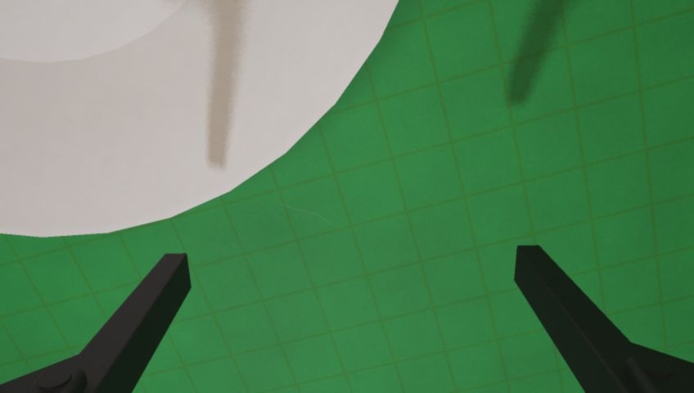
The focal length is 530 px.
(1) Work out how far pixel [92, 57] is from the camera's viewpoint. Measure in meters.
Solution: 0.161
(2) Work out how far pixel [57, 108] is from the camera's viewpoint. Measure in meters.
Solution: 0.162
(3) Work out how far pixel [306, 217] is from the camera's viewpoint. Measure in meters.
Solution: 0.183
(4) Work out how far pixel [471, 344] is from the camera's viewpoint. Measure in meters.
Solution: 0.200
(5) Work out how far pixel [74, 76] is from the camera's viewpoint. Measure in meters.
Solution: 0.162
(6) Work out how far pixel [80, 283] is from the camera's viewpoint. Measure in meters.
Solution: 0.194
